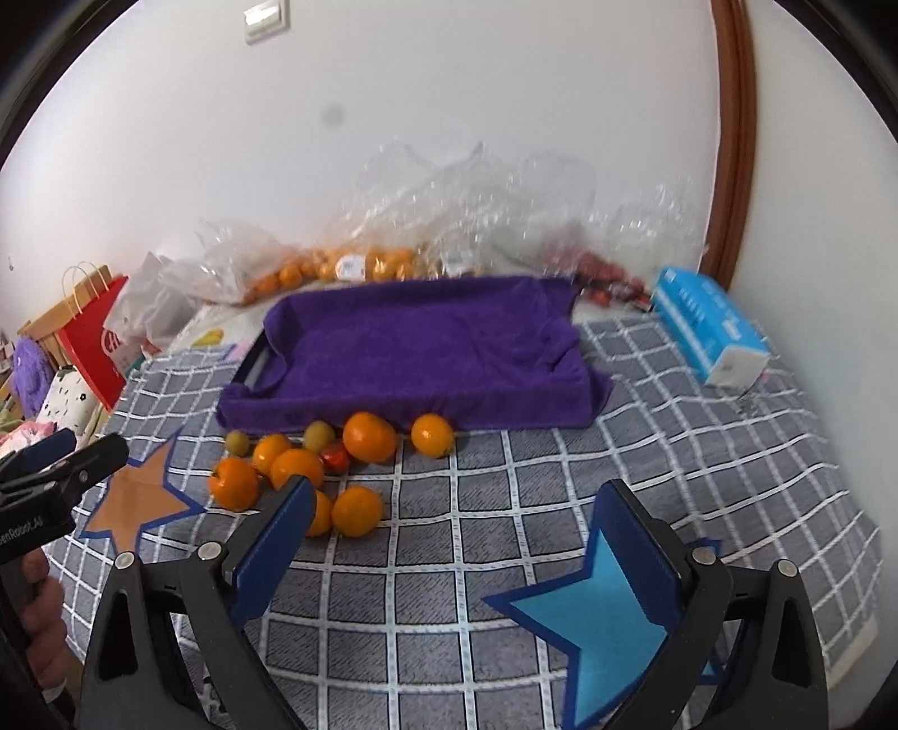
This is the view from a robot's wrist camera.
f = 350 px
Is the tissue box near (715, 338) lost if only the left half of the frame is kept?
Answer: yes
Suppose a robot must pull the tissue box near (715, 338), not push it, so it lines up with the image centre. Which side of the tissue box near (715, 338) should the gripper hold, right or left?
Answer: left
